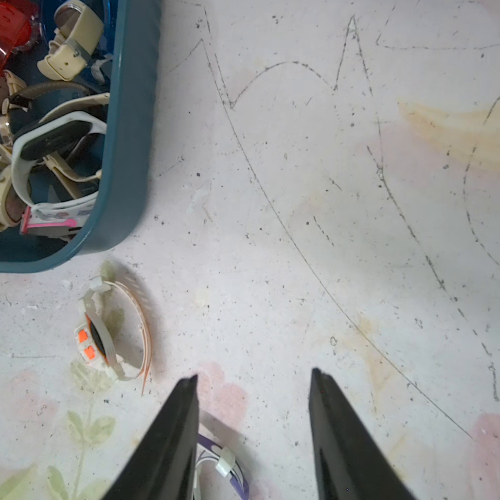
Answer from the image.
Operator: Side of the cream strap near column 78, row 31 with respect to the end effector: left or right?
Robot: Left.
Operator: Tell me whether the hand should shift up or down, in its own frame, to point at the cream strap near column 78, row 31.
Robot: Up.
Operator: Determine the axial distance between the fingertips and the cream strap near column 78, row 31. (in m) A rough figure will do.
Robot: 0.17 metres.
